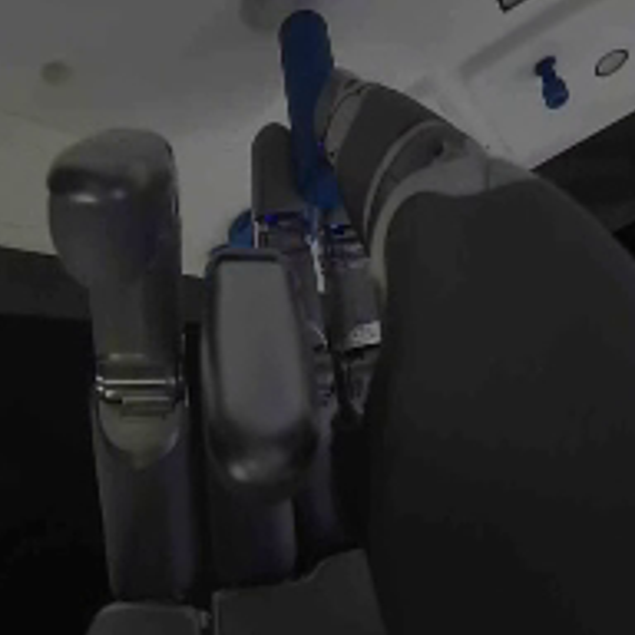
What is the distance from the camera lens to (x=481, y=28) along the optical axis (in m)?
0.17

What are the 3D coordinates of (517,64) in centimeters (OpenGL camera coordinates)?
(9.6, 10.2, -19.0)

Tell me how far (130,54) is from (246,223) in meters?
0.14

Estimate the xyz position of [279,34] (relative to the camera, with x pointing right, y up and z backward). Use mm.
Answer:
(-16, 74, -137)

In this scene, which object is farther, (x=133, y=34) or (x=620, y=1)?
(x=620, y=1)

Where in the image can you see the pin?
(309, 97)

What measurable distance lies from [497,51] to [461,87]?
0.03 metres

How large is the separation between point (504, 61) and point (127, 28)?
0.543ft

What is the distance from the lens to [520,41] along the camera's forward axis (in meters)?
0.18

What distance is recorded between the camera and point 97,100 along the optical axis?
14.7 cm

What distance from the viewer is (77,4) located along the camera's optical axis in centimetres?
11.2

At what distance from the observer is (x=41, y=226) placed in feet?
0.72

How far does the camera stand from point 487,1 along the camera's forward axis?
6.32 inches

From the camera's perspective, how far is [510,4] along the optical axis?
138 millimetres

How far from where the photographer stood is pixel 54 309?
31.1cm

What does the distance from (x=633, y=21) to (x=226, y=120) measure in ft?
0.68
